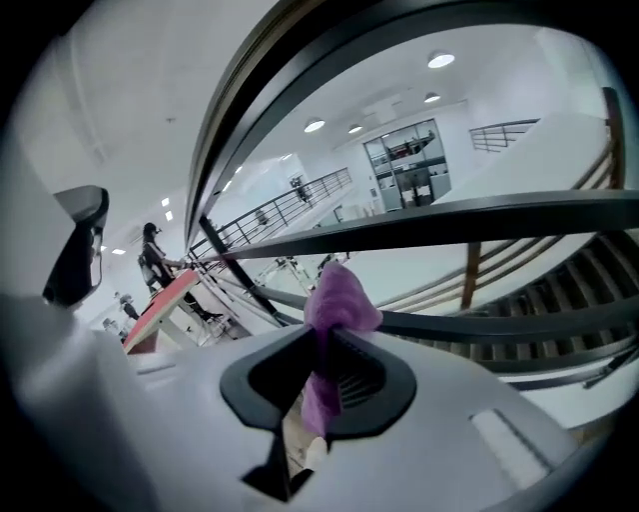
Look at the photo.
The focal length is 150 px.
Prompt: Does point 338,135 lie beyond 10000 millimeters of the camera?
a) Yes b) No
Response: b

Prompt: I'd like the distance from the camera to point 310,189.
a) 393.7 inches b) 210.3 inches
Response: b

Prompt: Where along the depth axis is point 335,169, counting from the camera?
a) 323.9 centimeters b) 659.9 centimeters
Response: b

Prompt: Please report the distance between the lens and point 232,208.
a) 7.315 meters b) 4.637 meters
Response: a

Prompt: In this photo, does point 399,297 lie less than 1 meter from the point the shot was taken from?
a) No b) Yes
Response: a

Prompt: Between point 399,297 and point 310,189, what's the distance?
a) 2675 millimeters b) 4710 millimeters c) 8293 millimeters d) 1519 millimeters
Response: b

